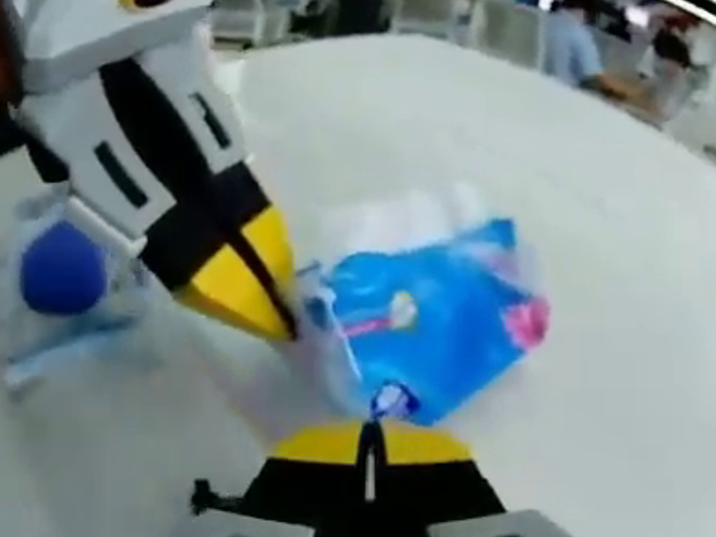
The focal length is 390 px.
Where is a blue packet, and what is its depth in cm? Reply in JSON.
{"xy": [414, 325], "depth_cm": 15.4}
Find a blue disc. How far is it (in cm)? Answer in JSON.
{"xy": [61, 270], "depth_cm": 21.8}
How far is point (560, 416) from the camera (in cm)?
18.9
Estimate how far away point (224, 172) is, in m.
0.138
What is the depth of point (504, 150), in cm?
44.6
